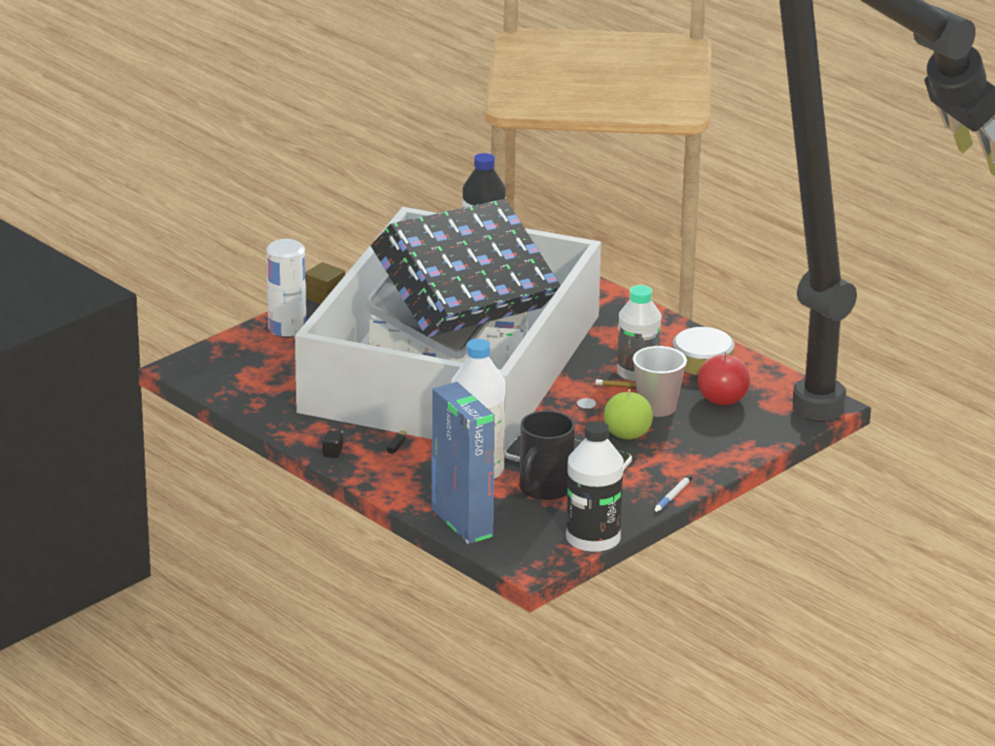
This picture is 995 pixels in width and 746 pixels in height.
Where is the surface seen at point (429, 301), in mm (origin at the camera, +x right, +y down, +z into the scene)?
(-90, -95, 4291)

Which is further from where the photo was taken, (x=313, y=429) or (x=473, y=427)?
(x=313, y=429)

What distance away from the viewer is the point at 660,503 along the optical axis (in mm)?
4148

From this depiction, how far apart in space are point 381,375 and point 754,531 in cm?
166.8

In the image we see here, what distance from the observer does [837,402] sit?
14.220ft

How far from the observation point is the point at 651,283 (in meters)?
6.598

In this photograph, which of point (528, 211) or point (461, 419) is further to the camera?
point (528, 211)

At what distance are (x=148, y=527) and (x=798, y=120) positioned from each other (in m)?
1.892

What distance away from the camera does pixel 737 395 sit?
435.2cm

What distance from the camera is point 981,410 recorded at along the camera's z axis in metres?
6.174

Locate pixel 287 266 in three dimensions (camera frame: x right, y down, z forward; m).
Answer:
(-0.293, -0.148, 4.464)

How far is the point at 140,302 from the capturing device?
21.330ft

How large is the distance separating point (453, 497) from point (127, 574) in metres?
1.641

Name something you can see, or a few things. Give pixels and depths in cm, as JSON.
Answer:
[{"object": "bottle", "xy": [595, 491], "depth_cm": 402.0}, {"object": "box", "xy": [465, 266], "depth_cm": 435.0}]

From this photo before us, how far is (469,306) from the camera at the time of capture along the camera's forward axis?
430.8 centimetres

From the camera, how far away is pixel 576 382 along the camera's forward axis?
442.9 cm

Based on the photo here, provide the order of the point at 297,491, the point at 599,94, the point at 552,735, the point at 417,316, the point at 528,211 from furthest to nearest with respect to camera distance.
the point at 528,211
the point at 599,94
the point at 297,491
the point at 552,735
the point at 417,316

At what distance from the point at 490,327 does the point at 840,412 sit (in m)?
0.493
